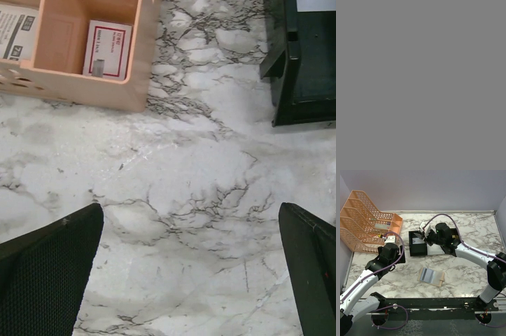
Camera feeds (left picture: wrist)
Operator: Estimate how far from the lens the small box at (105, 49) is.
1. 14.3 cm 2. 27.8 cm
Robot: 2. 27.8 cm
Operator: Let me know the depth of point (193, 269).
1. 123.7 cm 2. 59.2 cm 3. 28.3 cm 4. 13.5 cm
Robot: 3. 28.3 cm
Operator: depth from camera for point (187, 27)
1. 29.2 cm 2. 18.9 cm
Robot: 1. 29.2 cm
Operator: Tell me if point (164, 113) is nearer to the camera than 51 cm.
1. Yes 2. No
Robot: 1. Yes
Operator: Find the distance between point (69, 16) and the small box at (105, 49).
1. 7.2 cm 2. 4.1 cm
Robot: 2. 4.1 cm
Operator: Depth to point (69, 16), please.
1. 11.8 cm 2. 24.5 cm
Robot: 2. 24.5 cm
